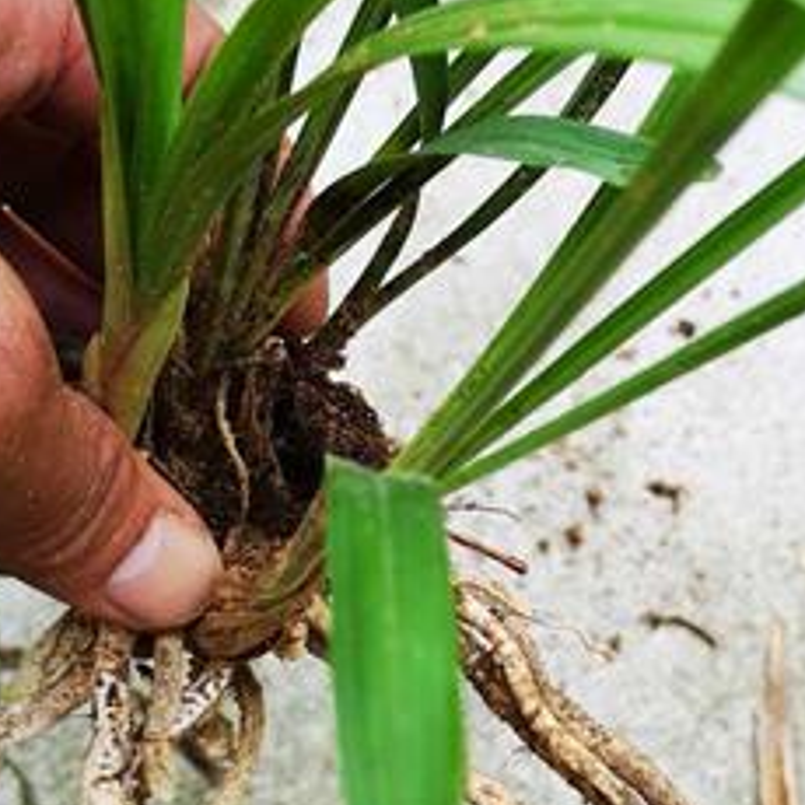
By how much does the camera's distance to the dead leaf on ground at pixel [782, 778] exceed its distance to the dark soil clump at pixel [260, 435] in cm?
Approx. 11.7 cm.
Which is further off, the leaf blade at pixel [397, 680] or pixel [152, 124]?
Pixel [152, 124].
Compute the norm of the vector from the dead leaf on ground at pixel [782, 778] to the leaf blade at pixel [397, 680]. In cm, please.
Approx. 24.5 cm.
